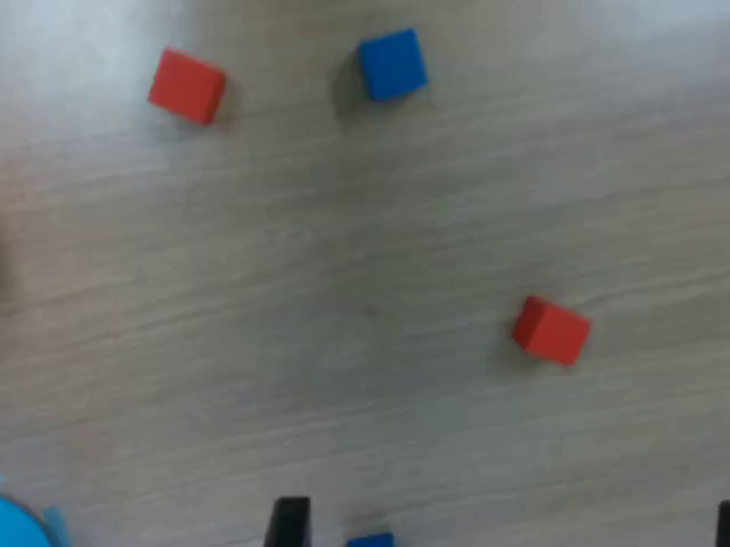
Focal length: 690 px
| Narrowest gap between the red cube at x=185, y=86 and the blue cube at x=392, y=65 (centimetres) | 6.0 |
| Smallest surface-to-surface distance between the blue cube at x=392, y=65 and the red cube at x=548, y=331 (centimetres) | 11.7 |
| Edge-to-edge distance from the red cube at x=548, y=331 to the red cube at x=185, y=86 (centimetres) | 17.6 |
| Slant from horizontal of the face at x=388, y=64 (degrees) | 4 |
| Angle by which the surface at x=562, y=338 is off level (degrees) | 1 |
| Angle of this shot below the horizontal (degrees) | 79 |
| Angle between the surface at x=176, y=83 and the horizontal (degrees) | 1 |
